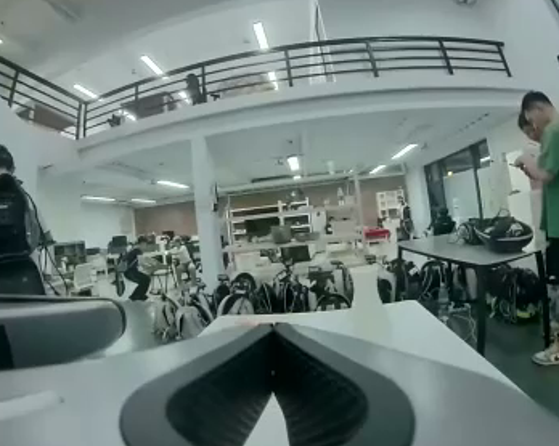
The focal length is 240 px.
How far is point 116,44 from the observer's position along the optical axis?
3.55 meters

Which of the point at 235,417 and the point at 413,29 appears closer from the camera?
the point at 235,417

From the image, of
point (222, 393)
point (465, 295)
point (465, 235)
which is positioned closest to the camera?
point (222, 393)

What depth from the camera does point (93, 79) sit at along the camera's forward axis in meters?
5.21

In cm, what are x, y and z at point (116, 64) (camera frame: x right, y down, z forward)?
(-433.6, -410.9, 493.4)

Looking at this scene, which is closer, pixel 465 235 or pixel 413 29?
pixel 465 235

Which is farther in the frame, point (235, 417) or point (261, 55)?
point (261, 55)

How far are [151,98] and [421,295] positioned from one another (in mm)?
4828

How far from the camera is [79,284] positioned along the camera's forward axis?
383.8 centimetres

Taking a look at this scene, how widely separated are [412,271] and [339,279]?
31.22 inches

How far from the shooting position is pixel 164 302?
2253 millimetres

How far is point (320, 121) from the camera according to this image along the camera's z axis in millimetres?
3171

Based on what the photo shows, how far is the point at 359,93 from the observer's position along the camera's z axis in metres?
2.85

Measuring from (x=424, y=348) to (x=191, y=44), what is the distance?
267.08 inches

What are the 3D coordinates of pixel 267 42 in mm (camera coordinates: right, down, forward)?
(-299, -4402, 5027)

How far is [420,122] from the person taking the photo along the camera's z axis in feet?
11.21

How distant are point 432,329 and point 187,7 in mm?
5225

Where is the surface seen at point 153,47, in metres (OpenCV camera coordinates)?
(-3.101, -4.245, 4.670)

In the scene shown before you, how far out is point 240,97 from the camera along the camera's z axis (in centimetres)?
298.7

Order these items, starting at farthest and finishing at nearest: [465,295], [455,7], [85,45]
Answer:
[85,45]
[455,7]
[465,295]

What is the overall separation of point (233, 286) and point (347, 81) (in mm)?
2915

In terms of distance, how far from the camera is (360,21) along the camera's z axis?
309.1cm

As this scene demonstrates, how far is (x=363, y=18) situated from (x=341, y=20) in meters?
0.38
